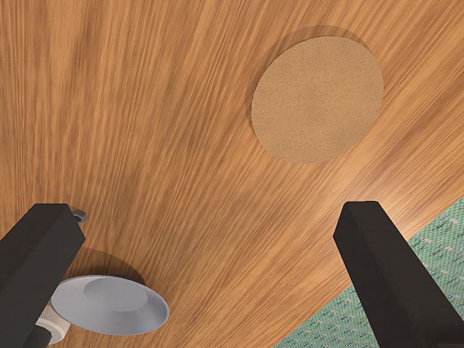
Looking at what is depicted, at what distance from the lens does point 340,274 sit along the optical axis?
1.068ft

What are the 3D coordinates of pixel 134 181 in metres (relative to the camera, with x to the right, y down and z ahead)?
(-0.092, 0.006, 0.236)

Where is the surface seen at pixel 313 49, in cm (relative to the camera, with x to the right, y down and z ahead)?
(5.6, -8.5, 17.1)

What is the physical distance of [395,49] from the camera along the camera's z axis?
175mm

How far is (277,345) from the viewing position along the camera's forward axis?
7.918 ft

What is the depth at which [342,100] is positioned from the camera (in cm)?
19.1

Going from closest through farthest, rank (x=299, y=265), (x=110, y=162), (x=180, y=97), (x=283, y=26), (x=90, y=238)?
(x=283, y=26) → (x=180, y=97) → (x=110, y=162) → (x=90, y=238) → (x=299, y=265)

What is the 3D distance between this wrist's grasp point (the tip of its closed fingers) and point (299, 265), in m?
0.248

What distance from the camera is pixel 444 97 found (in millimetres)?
195

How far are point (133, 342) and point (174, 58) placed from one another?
46.4cm

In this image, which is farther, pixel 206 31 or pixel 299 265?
pixel 299 265

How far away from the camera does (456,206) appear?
141.4 centimetres

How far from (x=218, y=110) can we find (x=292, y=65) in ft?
0.206

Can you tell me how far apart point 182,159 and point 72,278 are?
201 mm

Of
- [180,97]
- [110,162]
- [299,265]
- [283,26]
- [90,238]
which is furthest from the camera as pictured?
[299,265]

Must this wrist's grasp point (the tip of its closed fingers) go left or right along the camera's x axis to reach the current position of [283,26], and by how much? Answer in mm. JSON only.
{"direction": "right", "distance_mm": 44}

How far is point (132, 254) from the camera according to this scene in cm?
29.7

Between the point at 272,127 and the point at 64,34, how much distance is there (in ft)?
0.523

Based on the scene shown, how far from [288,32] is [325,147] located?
96mm

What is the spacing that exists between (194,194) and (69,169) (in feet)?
0.379

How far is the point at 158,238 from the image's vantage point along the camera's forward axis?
0.282 metres

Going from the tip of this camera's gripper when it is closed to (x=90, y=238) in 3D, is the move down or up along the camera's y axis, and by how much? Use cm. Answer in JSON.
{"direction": "down", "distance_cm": 5.4}

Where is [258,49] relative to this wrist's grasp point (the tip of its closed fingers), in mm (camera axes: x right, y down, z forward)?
(28, -106, 68)

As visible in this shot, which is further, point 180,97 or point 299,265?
point 299,265

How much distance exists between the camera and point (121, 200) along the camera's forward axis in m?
0.249

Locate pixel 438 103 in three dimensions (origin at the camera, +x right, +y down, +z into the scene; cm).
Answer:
(16.3, -5.5, 19.8)

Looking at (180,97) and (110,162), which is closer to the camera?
(180,97)
